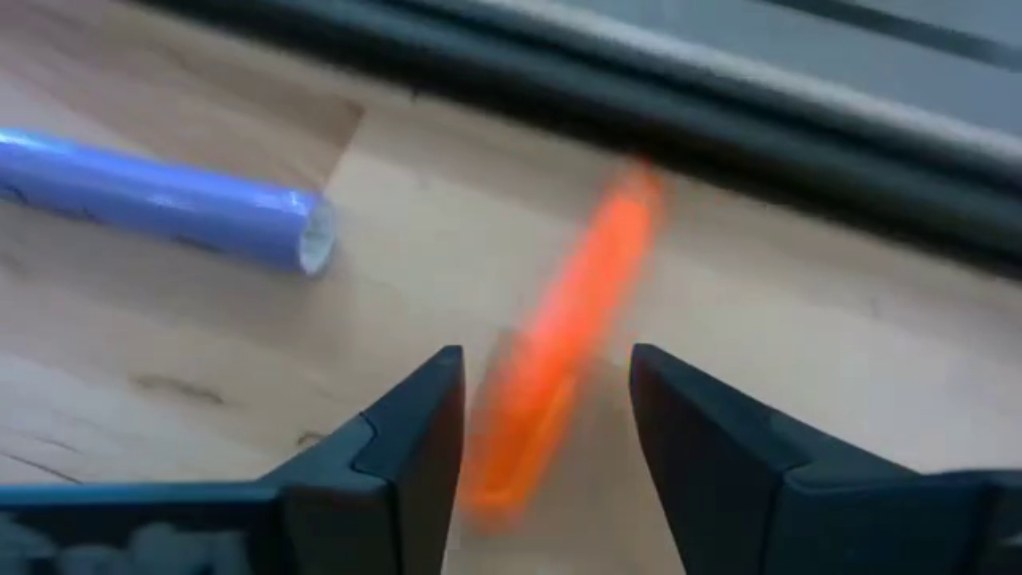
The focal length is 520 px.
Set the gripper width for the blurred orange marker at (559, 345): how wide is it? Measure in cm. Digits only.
1.9

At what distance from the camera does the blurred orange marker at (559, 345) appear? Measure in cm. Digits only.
12.1

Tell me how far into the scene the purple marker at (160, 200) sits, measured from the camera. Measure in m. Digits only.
0.114

